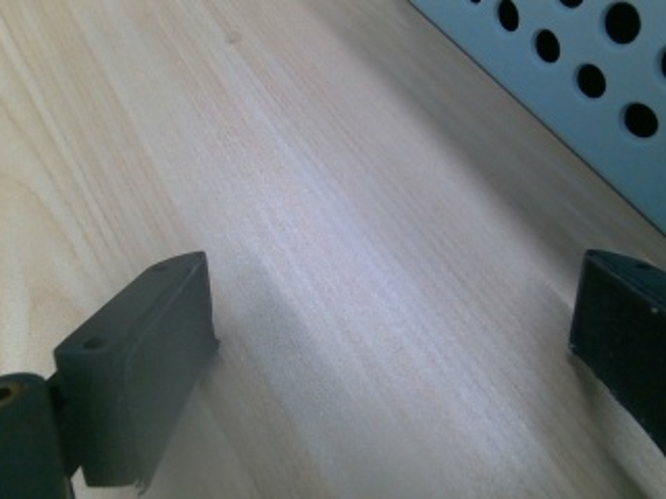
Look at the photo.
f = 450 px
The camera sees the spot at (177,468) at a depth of 9 cm.
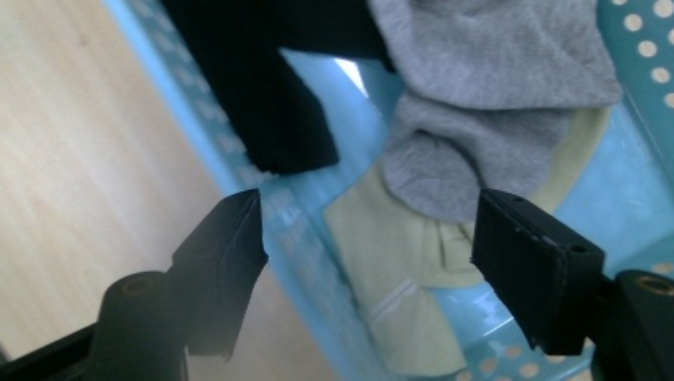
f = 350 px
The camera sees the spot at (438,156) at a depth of 18 cm.
